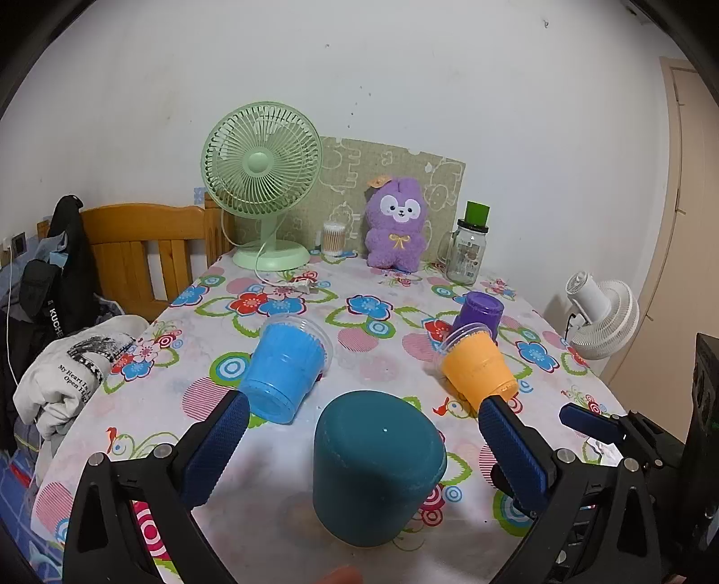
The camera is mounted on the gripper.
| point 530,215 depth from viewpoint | 65.9 centimetres. |
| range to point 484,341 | 26.3 centimetres. |
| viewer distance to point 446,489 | 18.2 centimetres. |
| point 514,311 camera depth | 50.8 centimetres. |
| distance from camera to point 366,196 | 62.2 centimetres. |
